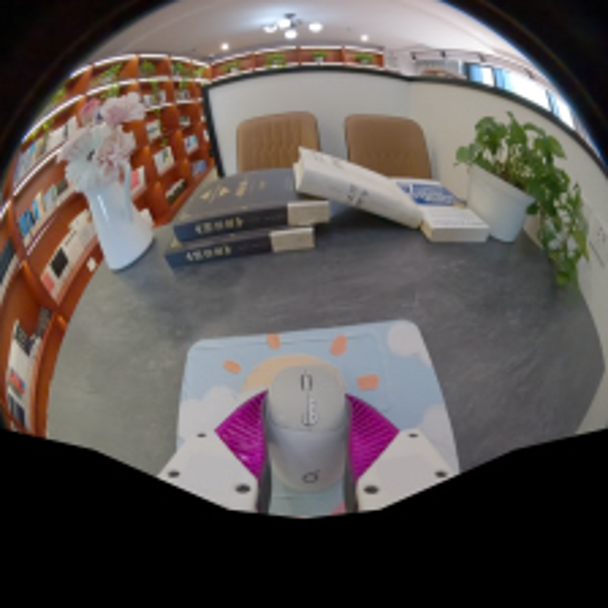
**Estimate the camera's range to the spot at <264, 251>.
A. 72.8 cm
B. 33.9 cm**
B

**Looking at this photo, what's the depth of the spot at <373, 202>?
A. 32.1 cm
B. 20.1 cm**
A

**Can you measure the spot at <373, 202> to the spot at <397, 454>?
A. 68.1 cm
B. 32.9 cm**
B

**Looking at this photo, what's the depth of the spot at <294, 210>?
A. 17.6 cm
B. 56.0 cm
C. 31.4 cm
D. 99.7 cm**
C

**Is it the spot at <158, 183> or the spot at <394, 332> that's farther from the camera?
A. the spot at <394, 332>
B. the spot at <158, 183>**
B

